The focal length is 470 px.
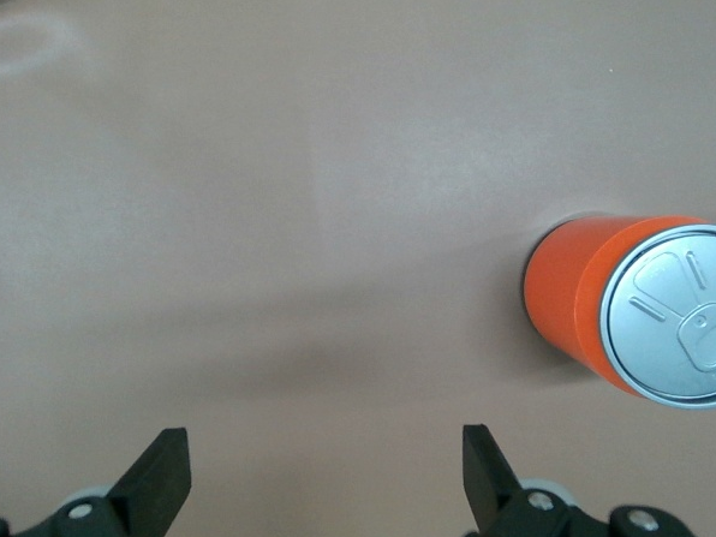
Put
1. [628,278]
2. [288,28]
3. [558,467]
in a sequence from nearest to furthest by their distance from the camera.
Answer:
1. [628,278]
2. [288,28]
3. [558,467]

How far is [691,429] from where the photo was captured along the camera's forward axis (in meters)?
0.622

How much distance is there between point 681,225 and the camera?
1.320 ft

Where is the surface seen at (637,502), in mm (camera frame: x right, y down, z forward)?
(385, 323, 638)

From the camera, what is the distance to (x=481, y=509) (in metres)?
0.140

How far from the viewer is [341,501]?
2.178ft

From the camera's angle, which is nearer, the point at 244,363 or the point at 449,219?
the point at 449,219

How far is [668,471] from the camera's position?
24.81 inches

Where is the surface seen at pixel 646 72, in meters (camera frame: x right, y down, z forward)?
(0.361, -0.245, 0.573)

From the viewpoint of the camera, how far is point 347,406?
2.121 ft

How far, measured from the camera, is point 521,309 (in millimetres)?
617

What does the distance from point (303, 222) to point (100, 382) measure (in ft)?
1.228

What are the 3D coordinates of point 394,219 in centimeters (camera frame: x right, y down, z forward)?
(4.8, -6.5, 61.3)

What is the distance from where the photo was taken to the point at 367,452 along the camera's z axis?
25.70 inches

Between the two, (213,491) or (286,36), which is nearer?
(286,36)

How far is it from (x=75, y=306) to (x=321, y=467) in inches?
16.38

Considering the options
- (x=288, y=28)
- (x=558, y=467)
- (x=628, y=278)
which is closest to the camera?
(x=628, y=278)

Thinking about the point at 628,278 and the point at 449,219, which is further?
the point at 449,219

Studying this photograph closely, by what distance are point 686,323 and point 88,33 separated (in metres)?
0.768

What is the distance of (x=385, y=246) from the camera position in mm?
618

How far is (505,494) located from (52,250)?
0.708 m

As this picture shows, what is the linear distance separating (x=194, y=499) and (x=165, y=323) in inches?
10.35

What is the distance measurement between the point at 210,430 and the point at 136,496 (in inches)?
23.06
